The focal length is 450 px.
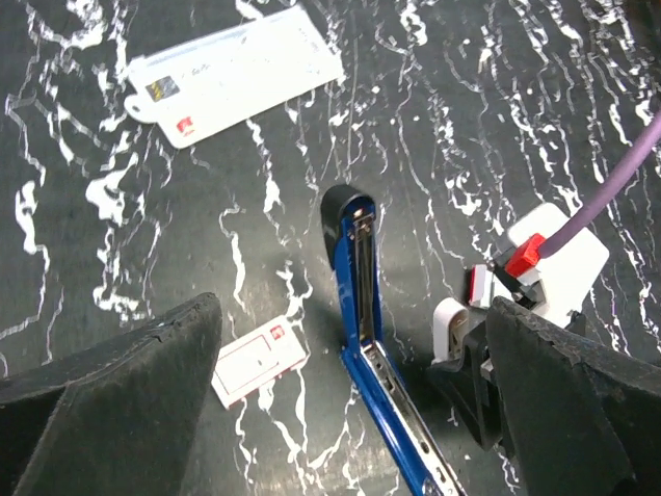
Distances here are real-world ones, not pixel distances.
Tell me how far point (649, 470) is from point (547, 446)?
0.120ft

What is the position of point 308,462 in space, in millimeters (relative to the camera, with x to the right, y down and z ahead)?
(-16, 162, 340)

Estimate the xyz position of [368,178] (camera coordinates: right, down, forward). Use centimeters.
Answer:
(3.6, -6.4, 41.3)

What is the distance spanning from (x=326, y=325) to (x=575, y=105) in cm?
39.3

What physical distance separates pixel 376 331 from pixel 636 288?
320mm

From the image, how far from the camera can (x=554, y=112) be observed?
1.620ft

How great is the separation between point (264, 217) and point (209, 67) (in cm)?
14.2

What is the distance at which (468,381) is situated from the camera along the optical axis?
30.2 centimetres

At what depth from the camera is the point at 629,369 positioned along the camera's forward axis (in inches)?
3.15

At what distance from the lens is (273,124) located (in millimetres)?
403

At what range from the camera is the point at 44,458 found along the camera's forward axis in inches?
2.67

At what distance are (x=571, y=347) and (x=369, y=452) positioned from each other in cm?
29.6

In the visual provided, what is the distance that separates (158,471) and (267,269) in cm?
26.7

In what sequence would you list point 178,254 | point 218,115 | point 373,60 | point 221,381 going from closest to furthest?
point 221,381 → point 178,254 → point 218,115 → point 373,60

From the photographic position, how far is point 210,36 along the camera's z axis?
405mm

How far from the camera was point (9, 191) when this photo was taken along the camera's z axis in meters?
0.337

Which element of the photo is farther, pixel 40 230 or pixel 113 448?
pixel 40 230

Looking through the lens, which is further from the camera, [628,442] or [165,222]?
[165,222]

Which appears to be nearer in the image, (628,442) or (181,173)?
(628,442)

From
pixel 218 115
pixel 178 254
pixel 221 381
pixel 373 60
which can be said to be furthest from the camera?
pixel 373 60

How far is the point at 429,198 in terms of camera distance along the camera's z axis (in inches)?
16.72

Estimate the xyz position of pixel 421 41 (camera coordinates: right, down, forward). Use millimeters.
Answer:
(97, -219, 470)

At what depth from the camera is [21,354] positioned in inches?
12.34
